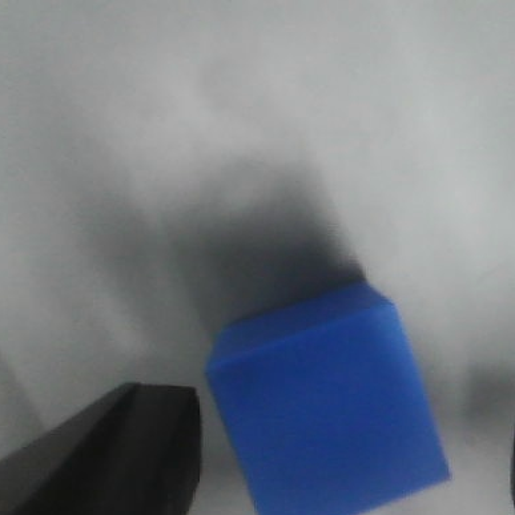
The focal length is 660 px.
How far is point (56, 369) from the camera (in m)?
0.140
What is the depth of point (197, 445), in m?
0.120
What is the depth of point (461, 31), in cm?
14.9
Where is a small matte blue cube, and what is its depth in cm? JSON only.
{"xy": [314, 378], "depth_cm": 11.9}
